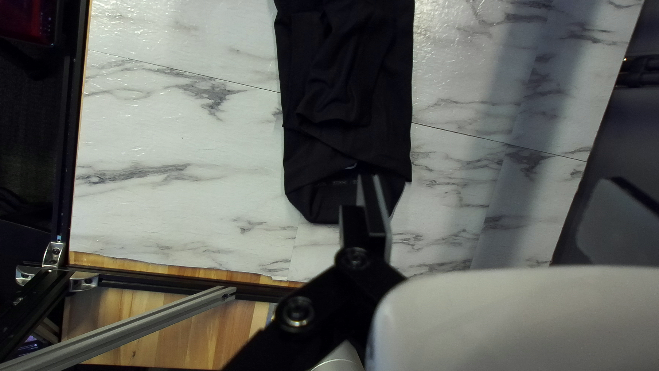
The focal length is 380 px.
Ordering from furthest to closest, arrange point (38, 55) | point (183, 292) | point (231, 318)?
1. point (38, 55)
2. point (231, 318)
3. point (183, 292)

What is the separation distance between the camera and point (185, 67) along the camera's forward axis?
1.625 ft

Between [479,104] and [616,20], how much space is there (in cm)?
25.3

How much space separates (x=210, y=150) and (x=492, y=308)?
500 mm

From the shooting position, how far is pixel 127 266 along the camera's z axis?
1.779 ft

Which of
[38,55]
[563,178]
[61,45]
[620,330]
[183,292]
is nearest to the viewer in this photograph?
[620,330]

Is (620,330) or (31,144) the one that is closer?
(620,330)

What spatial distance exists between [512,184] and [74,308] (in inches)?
27.52

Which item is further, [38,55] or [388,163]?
[38,55]

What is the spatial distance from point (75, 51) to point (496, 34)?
0.575 m

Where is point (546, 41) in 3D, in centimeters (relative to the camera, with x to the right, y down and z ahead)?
(33.1, -22.0, 59.0)

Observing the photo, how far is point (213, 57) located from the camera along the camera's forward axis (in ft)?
1.638

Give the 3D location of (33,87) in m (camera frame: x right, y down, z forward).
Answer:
(-0.902, -0.298, 1.149)

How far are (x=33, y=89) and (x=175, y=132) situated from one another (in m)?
0.971

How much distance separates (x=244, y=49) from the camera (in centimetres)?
50.5

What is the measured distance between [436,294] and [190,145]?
497 mm

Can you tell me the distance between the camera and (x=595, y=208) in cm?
14.5

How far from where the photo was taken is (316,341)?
3.75 inches

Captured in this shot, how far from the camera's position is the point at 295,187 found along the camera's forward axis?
54.8 centimetres

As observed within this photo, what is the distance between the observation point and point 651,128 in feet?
1.923

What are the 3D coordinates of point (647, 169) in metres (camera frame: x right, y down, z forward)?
(0.475, -0.024, 0.584)

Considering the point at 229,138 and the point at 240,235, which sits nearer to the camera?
the point at 229,138

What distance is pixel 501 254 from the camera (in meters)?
0.669
